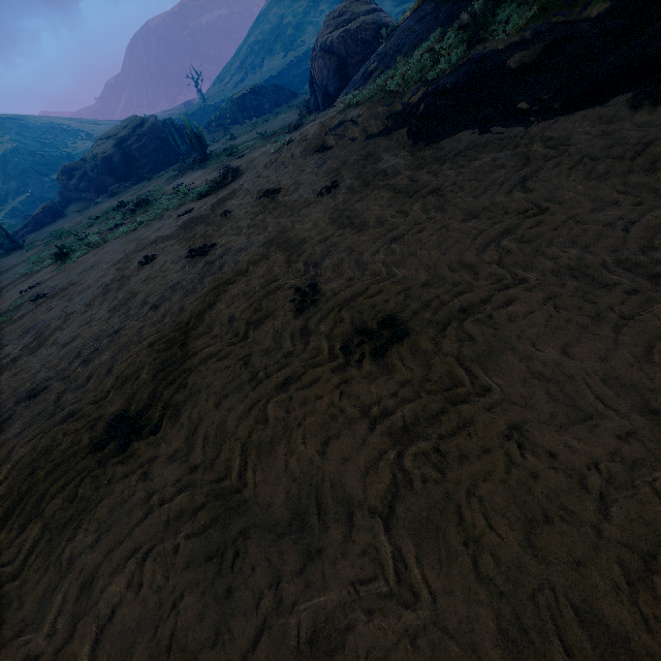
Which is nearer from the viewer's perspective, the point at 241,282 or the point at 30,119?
the point at 241,282

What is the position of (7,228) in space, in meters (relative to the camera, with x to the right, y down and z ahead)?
(-38.67, -12.19, 39.59)

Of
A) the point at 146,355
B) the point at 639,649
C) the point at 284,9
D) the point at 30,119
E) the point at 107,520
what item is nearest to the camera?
the point at 639,649

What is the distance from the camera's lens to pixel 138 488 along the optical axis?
9.57ft

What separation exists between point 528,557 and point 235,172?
14316mm

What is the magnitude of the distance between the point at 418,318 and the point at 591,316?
1.38 meters

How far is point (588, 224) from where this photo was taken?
348 cm

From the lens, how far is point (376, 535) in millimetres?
1975

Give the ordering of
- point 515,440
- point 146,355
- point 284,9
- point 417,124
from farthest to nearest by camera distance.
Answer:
1. point 284,9
2. point 417,124
3. point 146,355
4. point 515,440

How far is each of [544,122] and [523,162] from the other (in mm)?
1133

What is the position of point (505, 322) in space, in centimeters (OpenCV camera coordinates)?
(154, -7, 290)

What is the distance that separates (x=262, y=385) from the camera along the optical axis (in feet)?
11.1

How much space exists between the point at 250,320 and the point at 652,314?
13.2ft

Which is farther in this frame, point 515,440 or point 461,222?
point 461,222

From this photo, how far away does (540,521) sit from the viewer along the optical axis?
1.79 metres

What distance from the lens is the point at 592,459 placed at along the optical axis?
191cm

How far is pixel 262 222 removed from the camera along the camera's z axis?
7.46m

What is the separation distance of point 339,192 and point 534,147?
3526mm

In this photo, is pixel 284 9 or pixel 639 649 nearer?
pixel 639 649

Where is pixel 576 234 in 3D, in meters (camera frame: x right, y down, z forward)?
(2.56, -0.99, 3.43)

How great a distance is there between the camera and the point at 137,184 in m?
30.3

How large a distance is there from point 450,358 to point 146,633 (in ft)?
9.18

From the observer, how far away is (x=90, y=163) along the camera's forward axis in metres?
32.1
